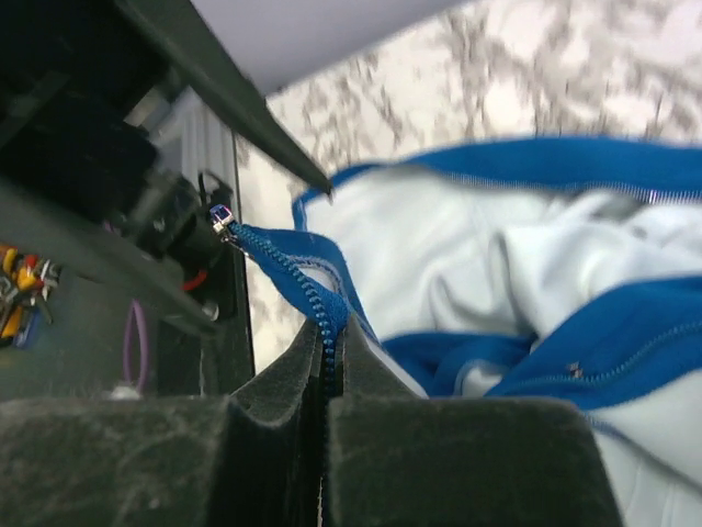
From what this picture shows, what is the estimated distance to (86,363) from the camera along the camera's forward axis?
55.4 centimetres

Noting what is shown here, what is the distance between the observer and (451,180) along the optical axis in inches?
18.05

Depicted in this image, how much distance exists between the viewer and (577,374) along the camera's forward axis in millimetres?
261

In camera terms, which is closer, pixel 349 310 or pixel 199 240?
pixel 349 310

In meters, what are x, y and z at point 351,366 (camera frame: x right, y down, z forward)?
(-0.001, 0.022, 0.095)

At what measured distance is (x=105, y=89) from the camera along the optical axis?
0.517 feet

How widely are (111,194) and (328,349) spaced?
12.2 centimetres

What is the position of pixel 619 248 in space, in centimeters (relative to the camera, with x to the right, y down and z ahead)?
(18.8, -1.3, 30.2)

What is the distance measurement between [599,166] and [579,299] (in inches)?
5.54

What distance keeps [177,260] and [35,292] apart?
29.4 centimetres

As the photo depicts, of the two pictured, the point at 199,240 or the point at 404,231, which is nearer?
the point at 404,231

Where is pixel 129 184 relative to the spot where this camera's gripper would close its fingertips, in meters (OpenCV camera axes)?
(-0.087, -0.053, 0.028)

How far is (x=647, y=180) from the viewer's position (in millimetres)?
334

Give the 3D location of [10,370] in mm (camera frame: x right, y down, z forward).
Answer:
(-489, 148, 603)

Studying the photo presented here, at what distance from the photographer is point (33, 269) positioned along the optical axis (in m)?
0.657

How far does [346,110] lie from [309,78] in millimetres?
106

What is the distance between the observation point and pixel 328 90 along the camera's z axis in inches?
23.89

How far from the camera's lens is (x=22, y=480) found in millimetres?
30

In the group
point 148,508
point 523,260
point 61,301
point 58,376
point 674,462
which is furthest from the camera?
point 61,301

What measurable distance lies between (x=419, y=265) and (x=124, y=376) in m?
0.382

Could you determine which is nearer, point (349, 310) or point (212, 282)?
point (349, 310)

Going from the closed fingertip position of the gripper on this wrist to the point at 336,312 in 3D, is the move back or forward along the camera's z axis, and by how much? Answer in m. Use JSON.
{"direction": "back", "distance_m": 0.022}

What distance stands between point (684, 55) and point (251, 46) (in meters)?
0.532

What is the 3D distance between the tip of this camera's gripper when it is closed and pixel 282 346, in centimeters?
32.8

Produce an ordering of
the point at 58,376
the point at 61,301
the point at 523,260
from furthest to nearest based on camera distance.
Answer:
the point at 61,301 > the point at 58,376 > the point at 523,260

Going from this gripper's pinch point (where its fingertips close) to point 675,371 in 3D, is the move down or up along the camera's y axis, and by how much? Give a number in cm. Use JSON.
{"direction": "down", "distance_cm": 3.9}

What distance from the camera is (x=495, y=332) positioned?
1.122 ft
